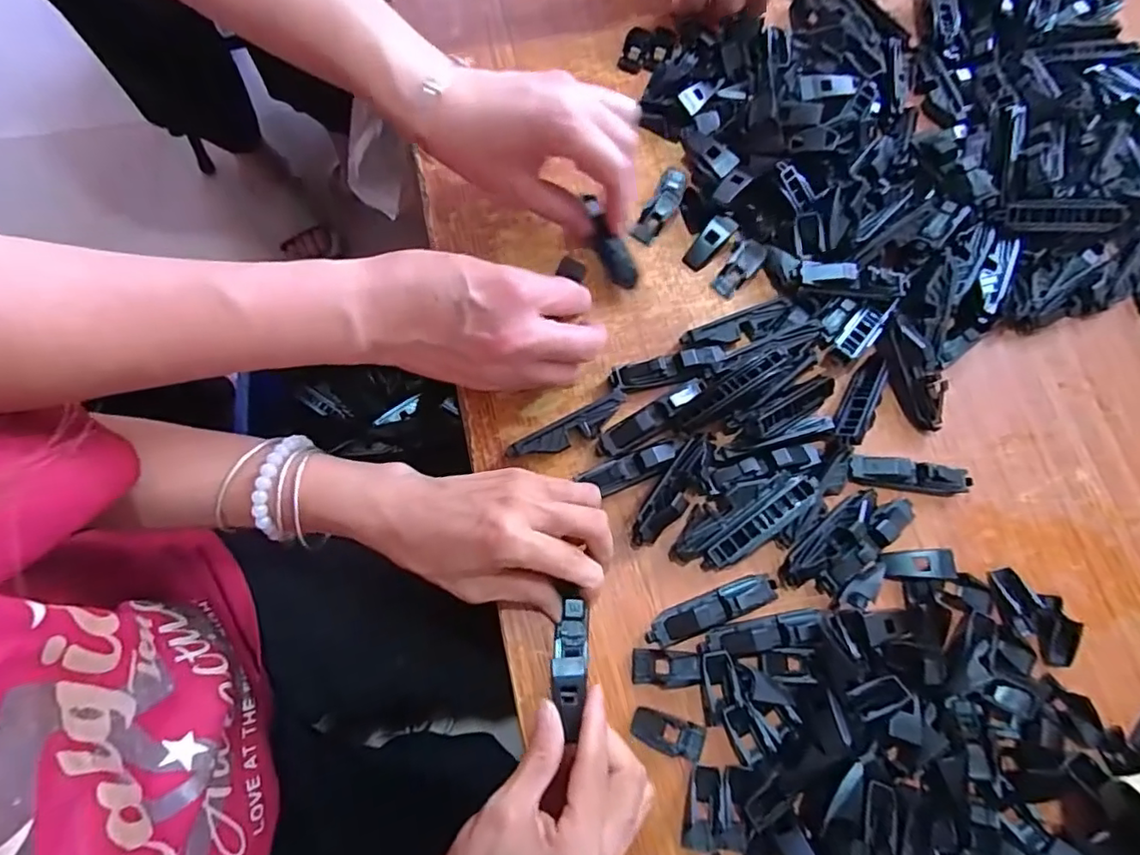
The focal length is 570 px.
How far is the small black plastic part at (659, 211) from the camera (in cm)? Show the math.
Edges: (683, 170), (642, 243)
Actual size ≈ 6.0 cm
Size in the image = sqrt((683 - 642)^2 + (243 - 170)^2) = 84 px
Depth = focal length * actual size / size in the image = 570 * 6.0 / 84 = 40.7 cm
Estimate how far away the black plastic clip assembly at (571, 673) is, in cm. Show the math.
Edges: (570, 583), (568, 743)
Actual size ≈ 8.9 cm
Size in the image = sqrt((570 - 568)^2 + (743 - 583)^2) = 160 px
Depth = focal length * actual size / size in the image = 570 * 8.9 / 160 = 31.7 cm
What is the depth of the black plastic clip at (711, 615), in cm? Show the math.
Edges: (645, 637), (774, 582)
Actual size ≈ 8.2 cm
Size in the image = sqrt((774 - 645)^2 + (637 - 582)^2) = 140 px
Depth = focal length * actual size / size in the image = 570 * 8.2 / 140 = 33.4 cm
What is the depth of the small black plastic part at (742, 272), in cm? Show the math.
Edges: (758, 242), (722, 297)
Actual size ≈ 4.7 cm
Size in the image = sqrt((758 - 722)^2 + (297 - 242)^2) = 66 px
Depth = focal length * actual size / size in the image = 570 * 4.7 / 66 = 40.6 cm
